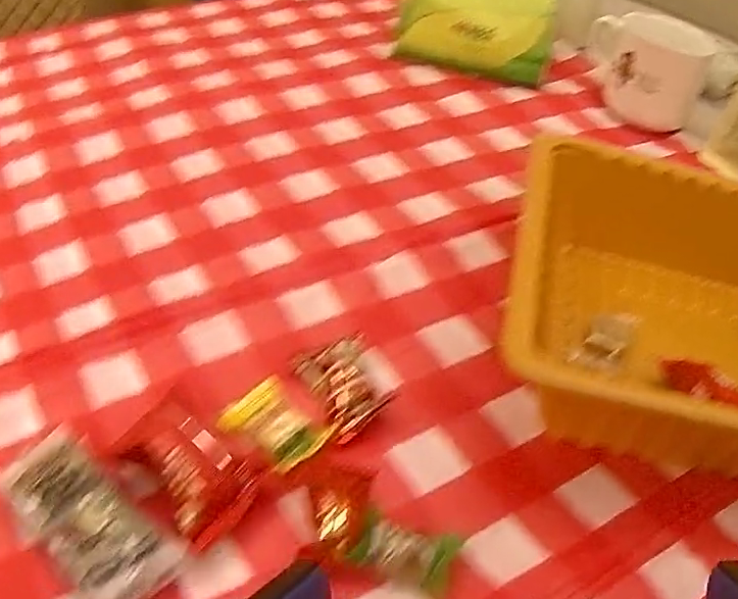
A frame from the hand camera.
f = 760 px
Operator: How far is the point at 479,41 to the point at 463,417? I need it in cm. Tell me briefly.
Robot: The estimated distance from the point at 463,417 to the point at 479,41 is 38.7 cm.
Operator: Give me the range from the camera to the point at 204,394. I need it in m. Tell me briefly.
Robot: From the viewpoint of this photo, the point at 204,394 is 0.362 m away.
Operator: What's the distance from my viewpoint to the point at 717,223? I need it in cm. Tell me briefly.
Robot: Relative to the camera, the point at 717,223 sits at a depth of 44.8 cm.
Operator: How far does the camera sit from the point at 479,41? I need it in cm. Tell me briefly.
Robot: The camera sees the point at 479,41 at a depth of 62.8 cm.
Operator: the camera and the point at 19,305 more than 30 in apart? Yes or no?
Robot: No
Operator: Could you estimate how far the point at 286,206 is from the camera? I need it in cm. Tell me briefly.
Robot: The camera is separated from the point at 286,206 by 48.2 cm.
